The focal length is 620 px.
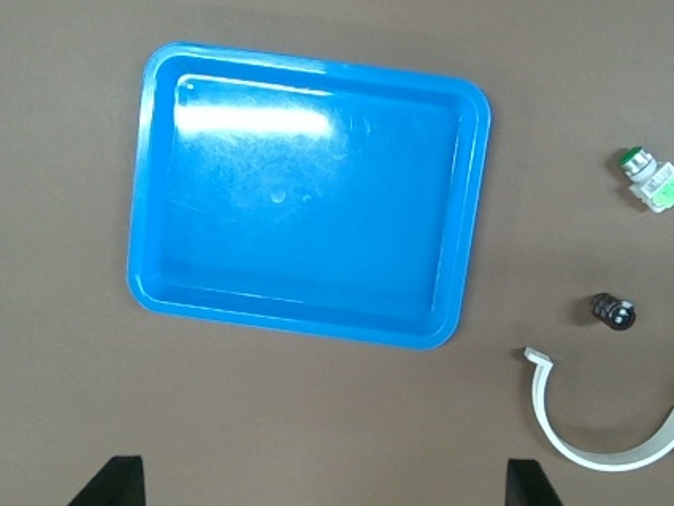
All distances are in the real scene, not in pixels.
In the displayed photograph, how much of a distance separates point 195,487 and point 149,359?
0.15m

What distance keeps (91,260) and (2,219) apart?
100mm

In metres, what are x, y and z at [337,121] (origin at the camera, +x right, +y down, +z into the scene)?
(0.001, -0.130, 0.612)

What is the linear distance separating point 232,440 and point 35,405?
21.6 centimetres

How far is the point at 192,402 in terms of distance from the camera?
2.159 feet

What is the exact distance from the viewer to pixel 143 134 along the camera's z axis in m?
0.60

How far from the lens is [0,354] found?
0.67 m

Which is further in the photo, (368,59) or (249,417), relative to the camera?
(249,417)

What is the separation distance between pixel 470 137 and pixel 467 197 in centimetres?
5.7

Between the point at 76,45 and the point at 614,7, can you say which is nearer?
the point at 614,7

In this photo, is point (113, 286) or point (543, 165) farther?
point (113, 286)

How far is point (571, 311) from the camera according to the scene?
24.44 inches

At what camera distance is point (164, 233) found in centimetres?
63.4

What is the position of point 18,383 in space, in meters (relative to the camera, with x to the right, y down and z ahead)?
(-0.341, 0.140, 0.668)

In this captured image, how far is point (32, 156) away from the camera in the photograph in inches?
25.05

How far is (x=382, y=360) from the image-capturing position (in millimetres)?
639

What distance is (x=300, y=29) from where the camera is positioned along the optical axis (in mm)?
604

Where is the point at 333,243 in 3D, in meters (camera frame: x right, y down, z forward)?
(-0.003, -0.010, 0.626)

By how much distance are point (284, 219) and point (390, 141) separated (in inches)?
5.19

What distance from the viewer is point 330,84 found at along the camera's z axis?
596mm

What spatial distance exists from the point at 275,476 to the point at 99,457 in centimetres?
19.3
